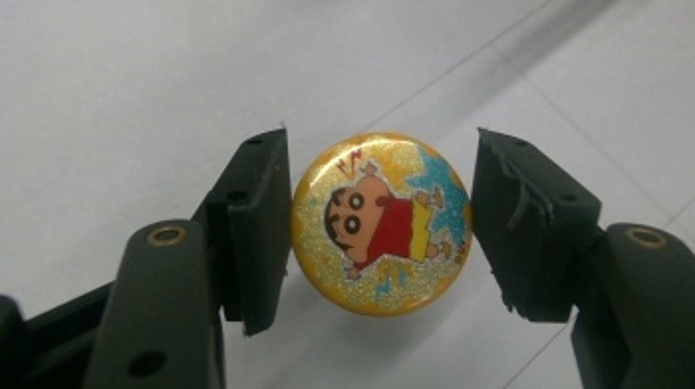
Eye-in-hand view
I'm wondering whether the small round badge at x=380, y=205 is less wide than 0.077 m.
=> Yes.
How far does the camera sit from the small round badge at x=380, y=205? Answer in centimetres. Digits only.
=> 9.4
